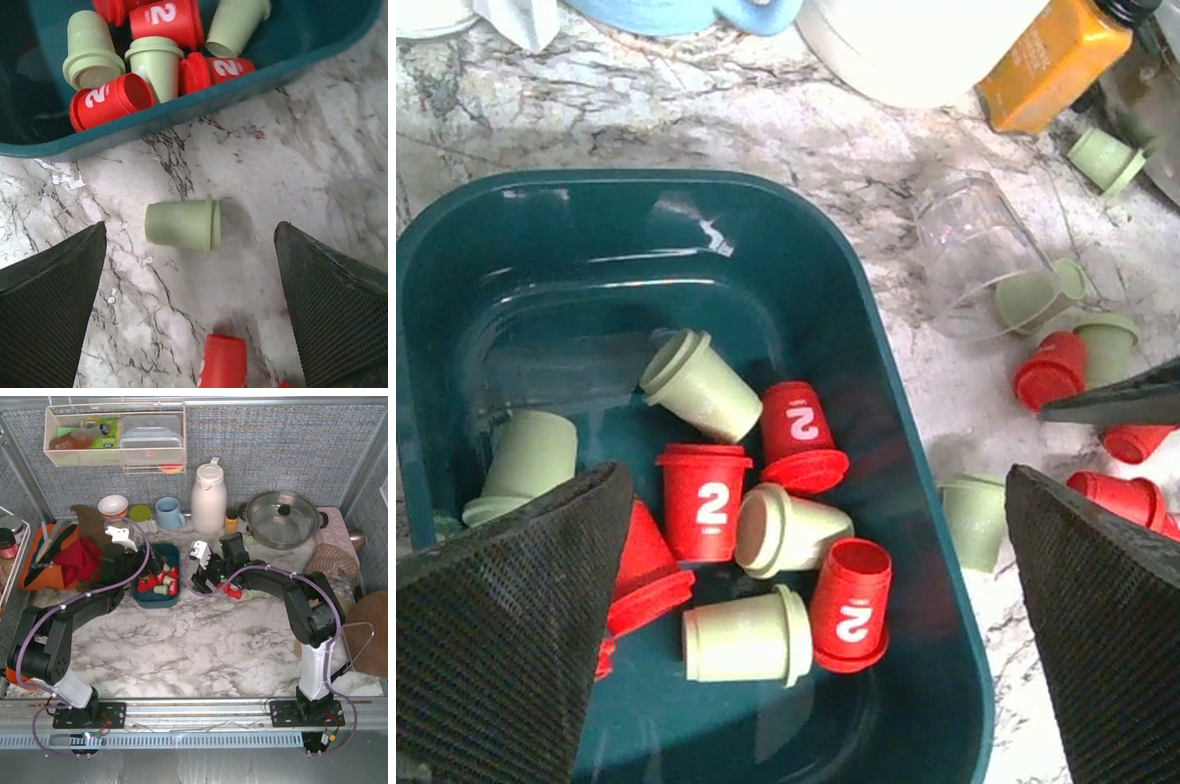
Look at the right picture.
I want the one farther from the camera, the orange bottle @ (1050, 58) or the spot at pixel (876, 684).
orange bottle @ (1050, 58)
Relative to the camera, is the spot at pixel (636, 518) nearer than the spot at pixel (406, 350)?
Nope
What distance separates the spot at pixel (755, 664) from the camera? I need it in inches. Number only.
8.8
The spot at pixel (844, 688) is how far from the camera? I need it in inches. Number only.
10.4
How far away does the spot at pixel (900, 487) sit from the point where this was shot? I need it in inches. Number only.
9.8
